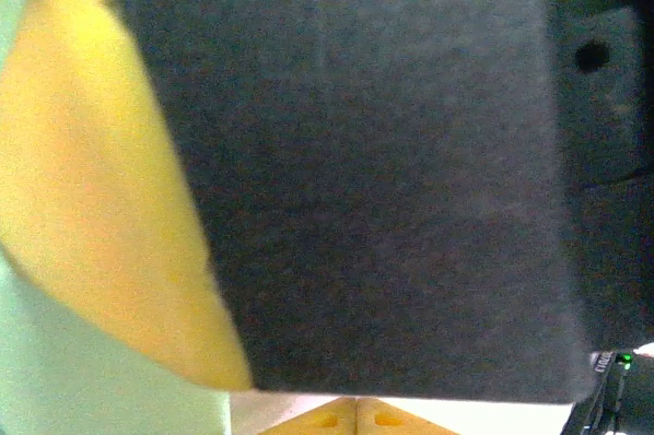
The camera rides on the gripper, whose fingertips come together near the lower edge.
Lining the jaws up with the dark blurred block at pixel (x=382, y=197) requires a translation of 0.1 inches right and 2.4 inches up.
